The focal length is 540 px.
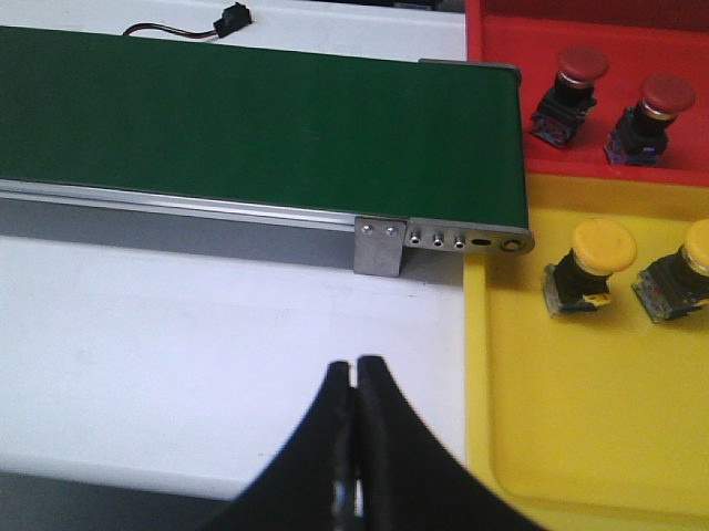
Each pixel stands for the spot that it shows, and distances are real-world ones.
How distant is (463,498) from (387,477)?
0.011 metres

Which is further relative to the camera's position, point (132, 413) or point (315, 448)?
point (132, 413)

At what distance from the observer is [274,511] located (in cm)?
6.4

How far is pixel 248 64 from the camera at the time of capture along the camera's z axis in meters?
0.414

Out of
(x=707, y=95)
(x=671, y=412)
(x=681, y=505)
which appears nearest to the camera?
(x=681, y=505)

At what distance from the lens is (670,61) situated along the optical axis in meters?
0.524

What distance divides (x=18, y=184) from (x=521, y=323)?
34.5cm

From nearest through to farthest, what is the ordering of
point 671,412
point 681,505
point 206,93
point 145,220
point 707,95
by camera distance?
point 681,505 < point 671,412 < point 206,93 < point 145,220 < point 707,95

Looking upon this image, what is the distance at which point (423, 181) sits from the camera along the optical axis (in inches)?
14.05

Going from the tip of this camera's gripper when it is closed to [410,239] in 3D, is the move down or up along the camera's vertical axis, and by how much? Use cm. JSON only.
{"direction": "up", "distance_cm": 4.0}

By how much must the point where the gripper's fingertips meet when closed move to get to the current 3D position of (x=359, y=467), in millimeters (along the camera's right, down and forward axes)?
(-2, 3, -27)

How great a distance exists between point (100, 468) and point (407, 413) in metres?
0.305

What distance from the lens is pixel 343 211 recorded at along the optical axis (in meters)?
0.345

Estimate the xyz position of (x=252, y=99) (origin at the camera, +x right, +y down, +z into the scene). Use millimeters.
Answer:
(-72, -111, 396)

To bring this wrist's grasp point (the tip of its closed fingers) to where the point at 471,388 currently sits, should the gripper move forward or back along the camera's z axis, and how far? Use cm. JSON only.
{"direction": "forward", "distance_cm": 21.4}

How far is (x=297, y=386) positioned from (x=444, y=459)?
11.44 inches

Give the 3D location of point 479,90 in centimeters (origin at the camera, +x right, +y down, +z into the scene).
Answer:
(9.4, -12.0, 40.4)

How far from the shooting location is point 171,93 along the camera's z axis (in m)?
0.398

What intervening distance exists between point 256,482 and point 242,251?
13.67 inches

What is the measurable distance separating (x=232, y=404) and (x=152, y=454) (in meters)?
0.054

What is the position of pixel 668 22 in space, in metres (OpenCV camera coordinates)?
(0.313, -0.227, 0.542)

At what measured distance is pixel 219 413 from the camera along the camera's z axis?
0.346m

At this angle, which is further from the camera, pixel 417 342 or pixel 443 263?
pixel 443 263

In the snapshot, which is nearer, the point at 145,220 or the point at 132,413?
the point at 132,413

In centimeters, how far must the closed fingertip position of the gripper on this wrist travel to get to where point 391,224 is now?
23.4

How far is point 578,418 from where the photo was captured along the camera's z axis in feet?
1.123

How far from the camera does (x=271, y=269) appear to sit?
0.402 metres
